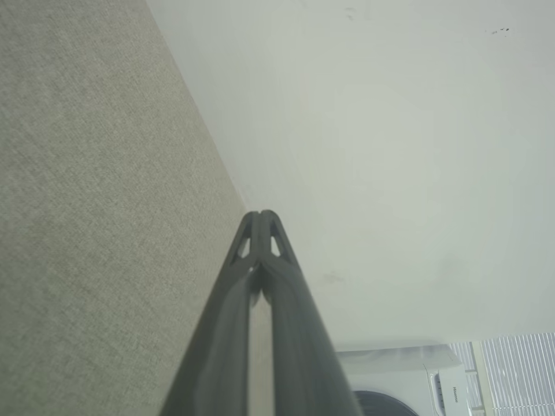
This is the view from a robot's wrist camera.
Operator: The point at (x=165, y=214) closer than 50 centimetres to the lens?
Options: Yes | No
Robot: Yes
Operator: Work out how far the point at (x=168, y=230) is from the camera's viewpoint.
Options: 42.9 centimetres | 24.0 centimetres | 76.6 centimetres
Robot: 24.0 centimetres
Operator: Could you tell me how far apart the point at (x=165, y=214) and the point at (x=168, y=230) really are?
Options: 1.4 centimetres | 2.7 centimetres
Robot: 1.4 centimetres
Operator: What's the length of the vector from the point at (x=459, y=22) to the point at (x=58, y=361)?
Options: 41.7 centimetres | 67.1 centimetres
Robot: 67.1 centimetres
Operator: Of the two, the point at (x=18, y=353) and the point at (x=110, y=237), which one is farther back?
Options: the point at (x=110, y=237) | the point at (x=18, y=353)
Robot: the point at (x=110, y=237)
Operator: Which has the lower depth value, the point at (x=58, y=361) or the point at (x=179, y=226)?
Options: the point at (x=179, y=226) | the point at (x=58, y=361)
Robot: the point at (x=58, y=361)
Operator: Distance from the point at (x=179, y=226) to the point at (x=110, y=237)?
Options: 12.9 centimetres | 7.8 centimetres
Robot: 7.8 centimetres
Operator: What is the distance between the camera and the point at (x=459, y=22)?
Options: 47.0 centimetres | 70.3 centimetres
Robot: 47.0 centimetres
